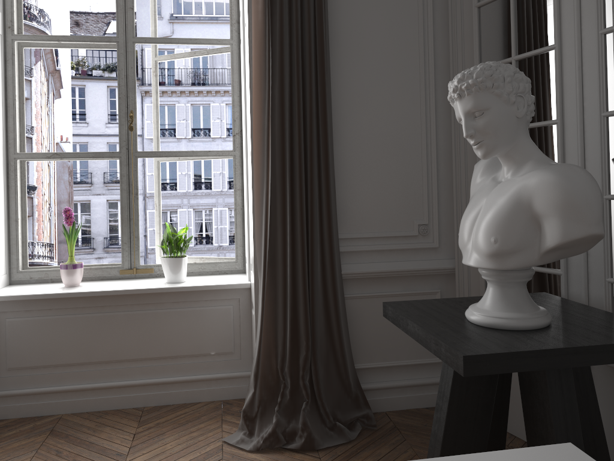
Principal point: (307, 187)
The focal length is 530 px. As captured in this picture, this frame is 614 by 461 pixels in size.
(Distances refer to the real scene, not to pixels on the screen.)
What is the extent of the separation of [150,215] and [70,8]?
98.4 inches

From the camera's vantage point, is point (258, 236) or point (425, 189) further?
point (425, 189)

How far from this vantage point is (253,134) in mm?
2749

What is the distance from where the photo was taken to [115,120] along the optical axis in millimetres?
6104

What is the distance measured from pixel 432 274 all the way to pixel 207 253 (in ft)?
12.4

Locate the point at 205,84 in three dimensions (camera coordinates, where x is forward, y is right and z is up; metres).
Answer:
(6.30, -1.20, 1.22)

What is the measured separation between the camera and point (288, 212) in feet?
8.94

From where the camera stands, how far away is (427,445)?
2525 millimetres

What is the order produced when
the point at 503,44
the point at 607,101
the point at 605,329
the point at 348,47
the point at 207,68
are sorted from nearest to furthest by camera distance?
the point at 605,329, the point at 607,101, the point at 503,44, the point at 348,47, the point at 207,68

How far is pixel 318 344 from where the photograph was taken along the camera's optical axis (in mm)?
2742

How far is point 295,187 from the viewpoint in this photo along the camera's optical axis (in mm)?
2780

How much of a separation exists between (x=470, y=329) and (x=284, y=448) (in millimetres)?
1265

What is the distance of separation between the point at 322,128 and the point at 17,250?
205cm

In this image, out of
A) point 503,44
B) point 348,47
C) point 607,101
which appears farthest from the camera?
point 348,47

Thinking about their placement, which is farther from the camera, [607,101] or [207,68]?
[207,68]

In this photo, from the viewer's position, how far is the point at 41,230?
230 inches

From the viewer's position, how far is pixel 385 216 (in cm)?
297

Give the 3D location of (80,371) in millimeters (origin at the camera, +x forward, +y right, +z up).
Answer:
(3032, -1298, -1050)

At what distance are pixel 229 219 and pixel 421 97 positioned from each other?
3771mm

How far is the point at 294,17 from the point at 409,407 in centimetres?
221

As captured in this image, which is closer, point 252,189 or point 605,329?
point 605,329

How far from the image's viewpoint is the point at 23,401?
2963mm

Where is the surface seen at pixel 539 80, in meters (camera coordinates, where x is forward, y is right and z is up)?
(2.43, 1.07, 0.49)
